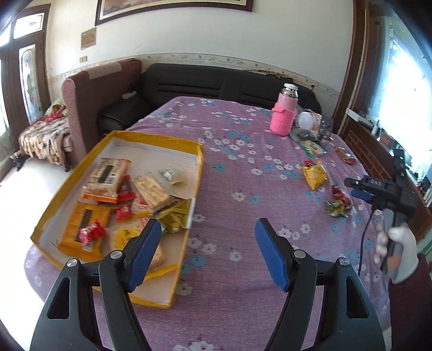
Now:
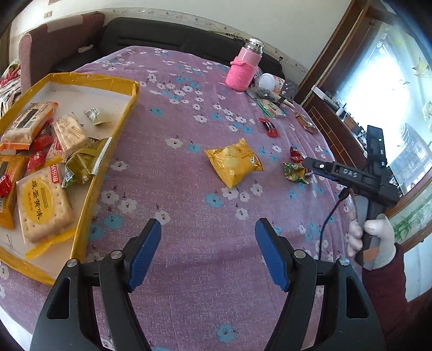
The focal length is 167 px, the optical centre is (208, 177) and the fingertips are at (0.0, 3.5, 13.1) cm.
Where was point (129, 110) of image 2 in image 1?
[201, 172]
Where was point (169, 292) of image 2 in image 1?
[240, 309]
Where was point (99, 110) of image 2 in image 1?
[173, 171]
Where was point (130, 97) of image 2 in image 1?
[196, 157]
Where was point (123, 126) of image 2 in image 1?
[198, 186]
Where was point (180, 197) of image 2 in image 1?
[248, 240]
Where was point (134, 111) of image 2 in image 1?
[202, 171]
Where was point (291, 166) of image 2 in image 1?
[332, 205]
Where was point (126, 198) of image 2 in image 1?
[207, 243]
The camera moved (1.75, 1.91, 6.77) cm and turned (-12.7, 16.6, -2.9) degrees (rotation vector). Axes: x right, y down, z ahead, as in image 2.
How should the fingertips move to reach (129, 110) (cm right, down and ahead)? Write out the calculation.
Match in image 1: (201, 172)
Lens distortion: too large to triangulate
Estimated depth: about 20.3 cm
Right of the camera: about -11.1 cm
Down from the camera: about -9.4 cm
From the fingertips = (right, down, depth) - fingertips = (-11.1, -9.4, 20.3) - (0.0, 3.5, 13.1) = (-11.1, -12.9, 7.2) cm
Would the fingertips close on that exact spot? no
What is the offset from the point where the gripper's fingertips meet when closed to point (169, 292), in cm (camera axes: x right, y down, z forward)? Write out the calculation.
Match in image 1: (240, 309)
Lens distortion: too large to triangulate
Estimated depth: about 12.6 cm
Right of the camera: about -3.6 cm
Down from the camera: about 10.7 cm
From the fingertips = (right, down, depth) - fingertips = (-3.6, 10.7, 12.6) - (0.0, 3.5, 13.1) = (-3.6, 7.2, -0.5) cm
Would the fingertips close on that exact spot? no
